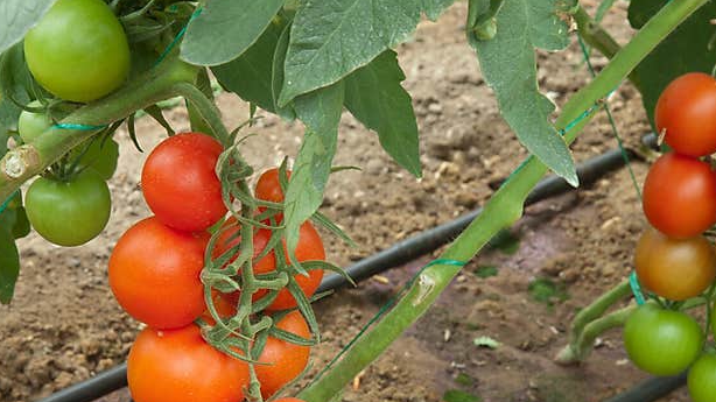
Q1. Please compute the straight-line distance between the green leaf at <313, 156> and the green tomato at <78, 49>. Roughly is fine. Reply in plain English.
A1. Approximately 5 inches.

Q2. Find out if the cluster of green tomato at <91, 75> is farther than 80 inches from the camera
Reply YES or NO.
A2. NO

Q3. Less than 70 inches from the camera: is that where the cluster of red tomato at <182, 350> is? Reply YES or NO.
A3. YES

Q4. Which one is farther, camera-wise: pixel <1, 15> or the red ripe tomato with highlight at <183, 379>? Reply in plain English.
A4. The red ripe tomato with highlight at <183, 379> is the more distant one.

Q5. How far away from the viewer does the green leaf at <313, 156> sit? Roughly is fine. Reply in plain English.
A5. 33 inches.

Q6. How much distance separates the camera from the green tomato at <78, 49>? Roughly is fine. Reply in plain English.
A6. The green tomato at <78, 49> sits about 33 inches away.

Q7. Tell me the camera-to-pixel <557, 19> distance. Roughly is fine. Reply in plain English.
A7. 34 inches.

